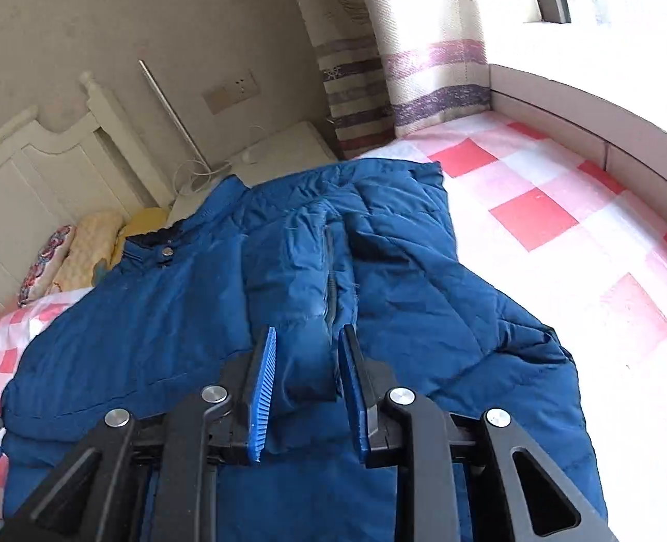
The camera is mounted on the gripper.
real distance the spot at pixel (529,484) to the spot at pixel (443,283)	11.7 centimeters
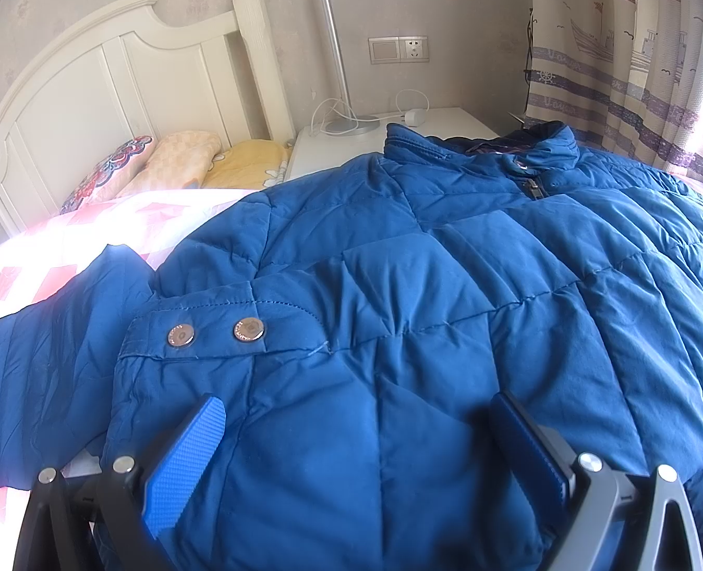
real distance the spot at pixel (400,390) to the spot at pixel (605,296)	9.7 centimeters
